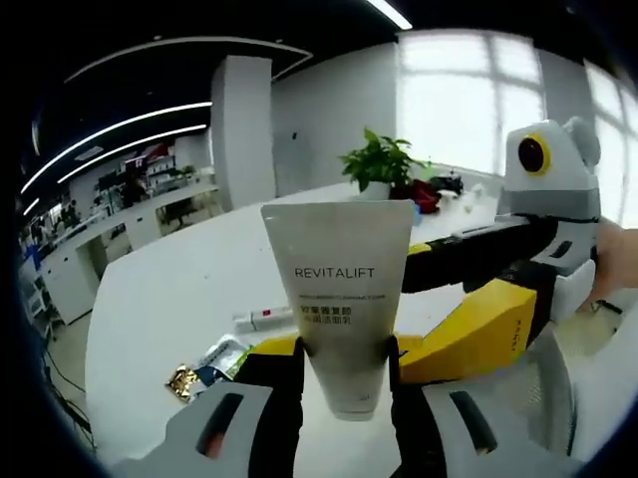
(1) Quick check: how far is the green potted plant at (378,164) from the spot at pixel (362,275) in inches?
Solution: 37.9
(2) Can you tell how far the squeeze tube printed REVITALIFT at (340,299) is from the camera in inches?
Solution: 3.3
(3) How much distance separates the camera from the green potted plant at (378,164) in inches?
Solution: 37.1
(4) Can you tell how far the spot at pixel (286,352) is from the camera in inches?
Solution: 3.4
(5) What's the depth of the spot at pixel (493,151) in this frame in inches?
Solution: 59.0
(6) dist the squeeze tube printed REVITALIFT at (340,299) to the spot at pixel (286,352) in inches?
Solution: 1.5
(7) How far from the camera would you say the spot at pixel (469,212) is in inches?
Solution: 37.8
